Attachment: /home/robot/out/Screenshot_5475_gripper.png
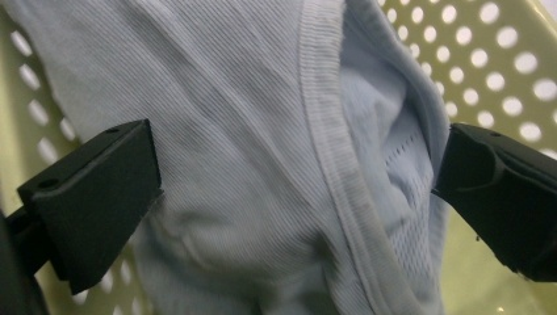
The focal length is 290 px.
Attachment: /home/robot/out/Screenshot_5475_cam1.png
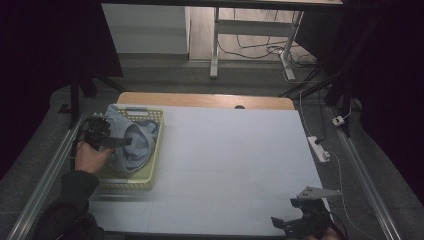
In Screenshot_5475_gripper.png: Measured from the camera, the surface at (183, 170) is 9.2 cm away.
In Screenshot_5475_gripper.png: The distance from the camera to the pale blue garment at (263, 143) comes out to 9.9 cm.
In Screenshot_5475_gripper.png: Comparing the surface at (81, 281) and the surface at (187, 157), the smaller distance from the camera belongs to the surface at (81, 281).
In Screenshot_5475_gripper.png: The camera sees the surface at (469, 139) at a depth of 7.6 cm.
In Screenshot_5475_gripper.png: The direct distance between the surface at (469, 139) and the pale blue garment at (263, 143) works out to 6.1 cm.
